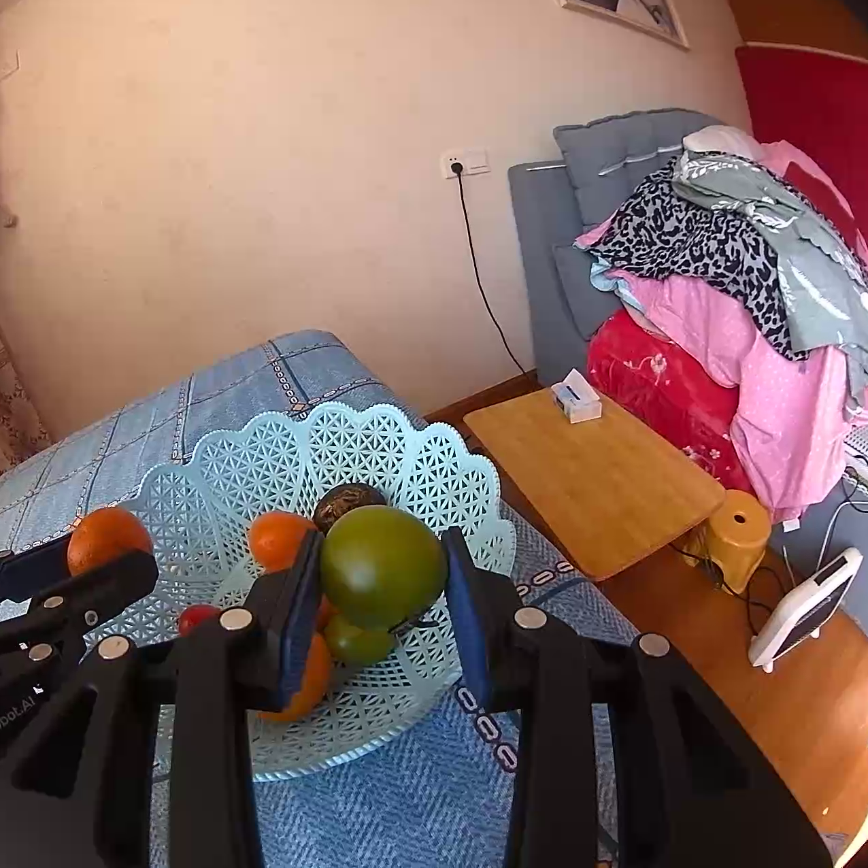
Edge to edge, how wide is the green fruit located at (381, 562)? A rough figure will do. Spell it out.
thirty-three millimetres

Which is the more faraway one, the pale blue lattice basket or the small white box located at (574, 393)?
the small white box

